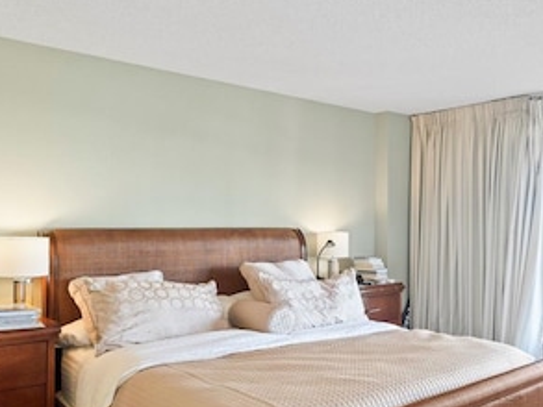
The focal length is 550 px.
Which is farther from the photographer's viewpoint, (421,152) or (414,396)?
(421,152)

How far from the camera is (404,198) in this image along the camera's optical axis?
5.33 m

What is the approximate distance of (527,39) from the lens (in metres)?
3.11

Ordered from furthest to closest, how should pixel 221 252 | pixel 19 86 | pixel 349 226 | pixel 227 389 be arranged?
pixel 349 226 > pixel 221 252 > pixel 19 86 > pixel 227 389

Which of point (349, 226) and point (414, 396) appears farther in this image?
point (349, 226)

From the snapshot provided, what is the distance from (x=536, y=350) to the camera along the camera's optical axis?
14.0 ft

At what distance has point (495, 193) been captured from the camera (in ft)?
14.9

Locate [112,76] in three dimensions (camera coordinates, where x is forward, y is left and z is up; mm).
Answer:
(3811, 1043, 834)

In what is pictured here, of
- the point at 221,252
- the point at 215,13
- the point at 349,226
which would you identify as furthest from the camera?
the point at 349,226

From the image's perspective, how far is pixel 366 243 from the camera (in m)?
5.21

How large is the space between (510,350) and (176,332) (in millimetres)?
1810

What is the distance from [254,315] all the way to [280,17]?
1718 mm

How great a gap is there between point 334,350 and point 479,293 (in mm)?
2324

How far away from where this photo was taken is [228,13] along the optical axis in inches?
115

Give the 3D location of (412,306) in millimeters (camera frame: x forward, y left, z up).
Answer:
(5162, -1373, -999)

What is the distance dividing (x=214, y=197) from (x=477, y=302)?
8.00 ft

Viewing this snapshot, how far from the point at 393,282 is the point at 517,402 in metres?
2.30

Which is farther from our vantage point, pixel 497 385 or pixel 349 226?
pixel 349 226

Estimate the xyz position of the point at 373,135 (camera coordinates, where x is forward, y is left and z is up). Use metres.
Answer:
(5.30, -1.00, 0.64)

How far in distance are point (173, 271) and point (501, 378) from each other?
227 centimetres

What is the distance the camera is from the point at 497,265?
177 inches

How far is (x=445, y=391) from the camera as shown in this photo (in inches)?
91.4

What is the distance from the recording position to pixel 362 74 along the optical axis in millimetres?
3944
